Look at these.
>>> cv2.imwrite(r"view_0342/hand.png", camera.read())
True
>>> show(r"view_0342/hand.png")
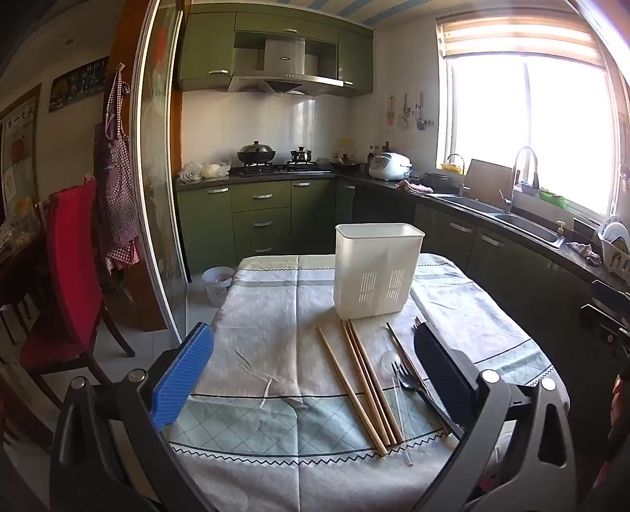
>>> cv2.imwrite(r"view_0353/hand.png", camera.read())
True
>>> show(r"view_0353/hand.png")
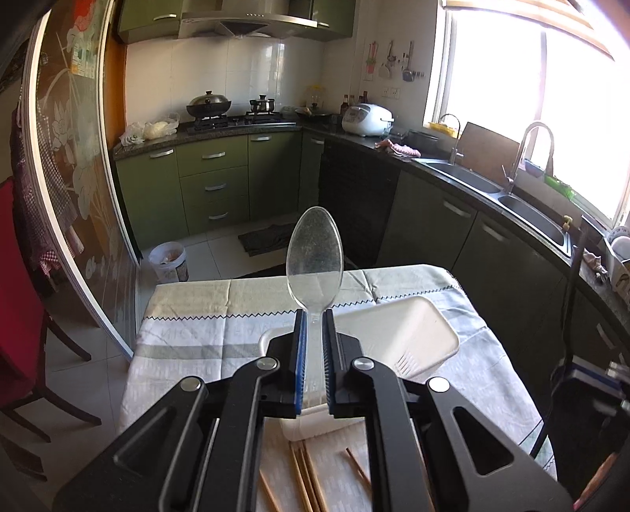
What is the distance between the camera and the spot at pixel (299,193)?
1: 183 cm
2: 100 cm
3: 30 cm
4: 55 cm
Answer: 1
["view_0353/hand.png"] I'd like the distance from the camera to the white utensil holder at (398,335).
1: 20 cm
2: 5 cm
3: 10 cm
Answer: 1
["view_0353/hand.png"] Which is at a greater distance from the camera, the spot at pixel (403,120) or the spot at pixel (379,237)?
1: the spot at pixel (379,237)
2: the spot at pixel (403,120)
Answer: 2
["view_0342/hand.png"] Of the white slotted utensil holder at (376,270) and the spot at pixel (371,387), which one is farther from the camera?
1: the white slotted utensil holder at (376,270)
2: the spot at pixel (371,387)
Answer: 1
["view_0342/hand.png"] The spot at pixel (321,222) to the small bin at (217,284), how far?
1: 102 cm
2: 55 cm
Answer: 1
